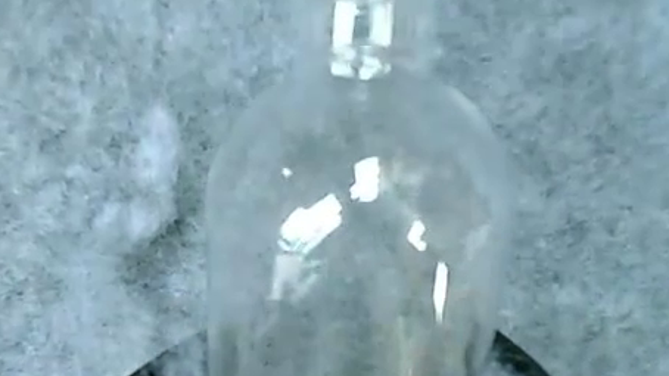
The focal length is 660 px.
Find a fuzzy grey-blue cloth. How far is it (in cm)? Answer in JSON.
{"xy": [28, 67], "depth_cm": 10.7}
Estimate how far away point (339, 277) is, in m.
0.11
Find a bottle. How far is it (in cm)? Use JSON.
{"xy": [360, 198], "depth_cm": 10.7}
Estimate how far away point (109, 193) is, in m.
0.12
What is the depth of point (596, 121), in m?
0.11
